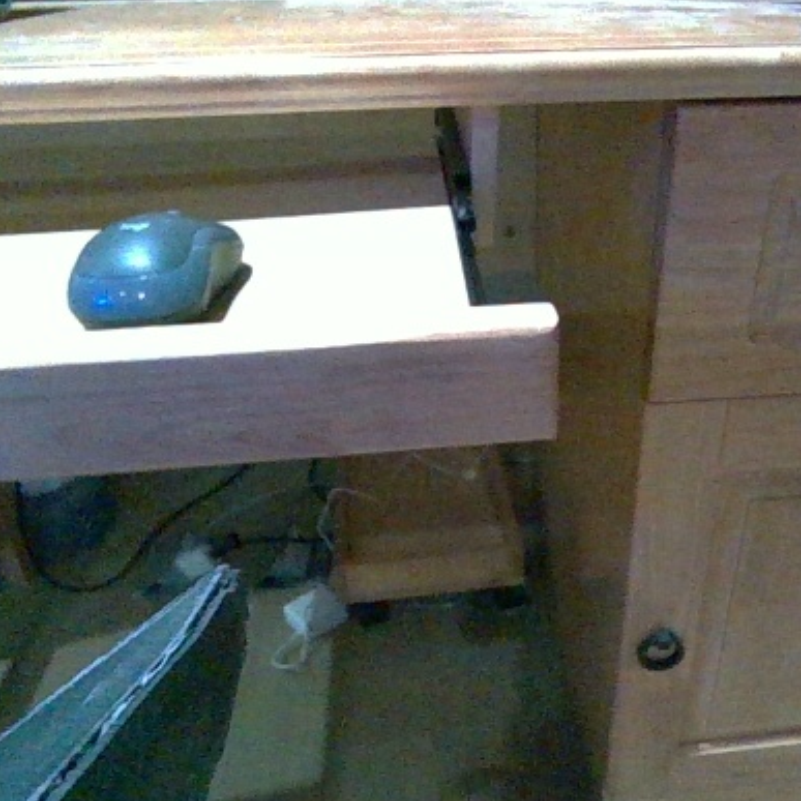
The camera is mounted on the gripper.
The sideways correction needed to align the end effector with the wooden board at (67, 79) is 224 millimetres left.
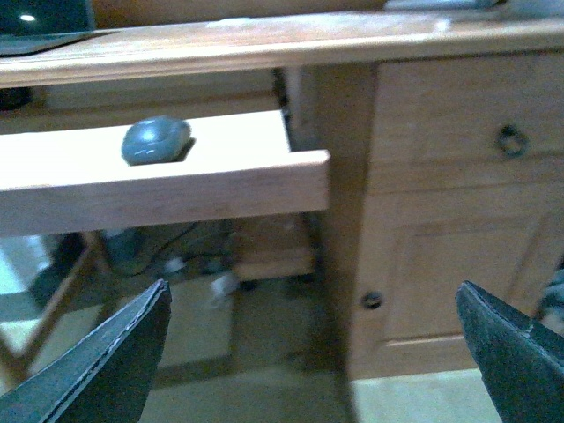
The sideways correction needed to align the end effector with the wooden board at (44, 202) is 194 millimetres left.
